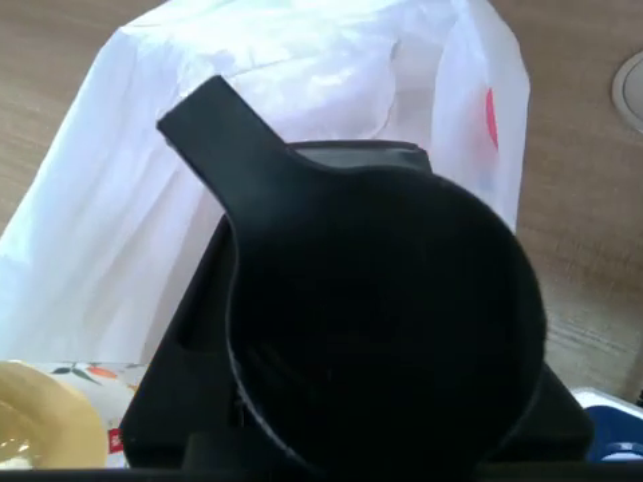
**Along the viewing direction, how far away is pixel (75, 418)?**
Around 5.0 inches.

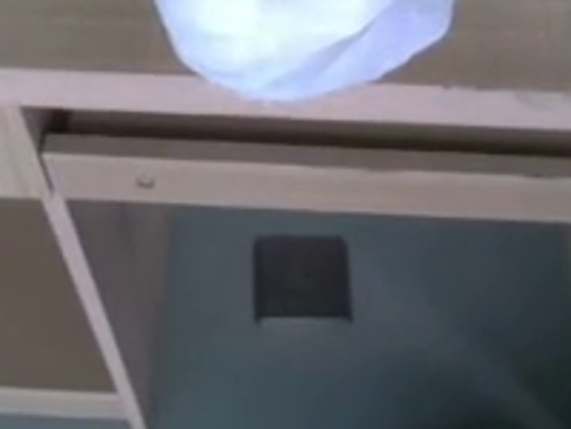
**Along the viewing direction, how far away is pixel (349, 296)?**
Around 44.2 inches.

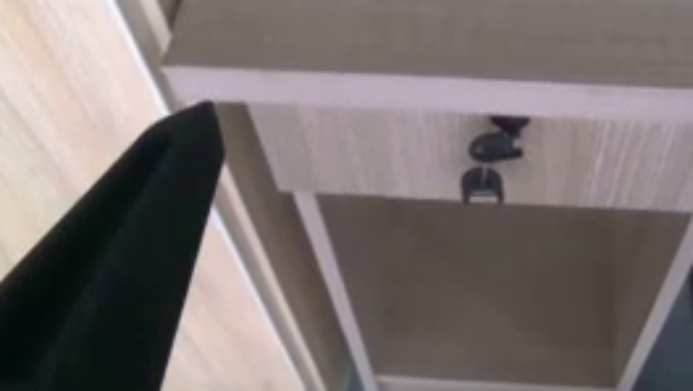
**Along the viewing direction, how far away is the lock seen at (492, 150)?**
Around 17.8 inches.

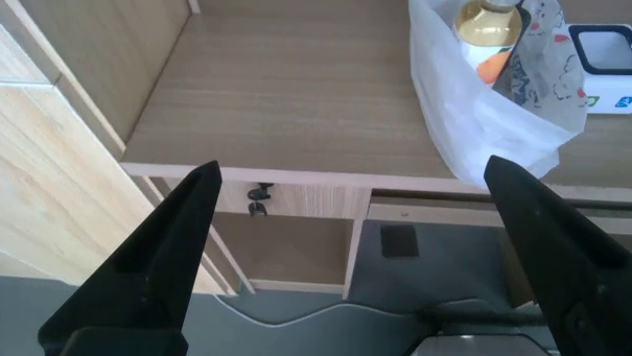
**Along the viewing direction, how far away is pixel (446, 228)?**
Around 44.4 inches.

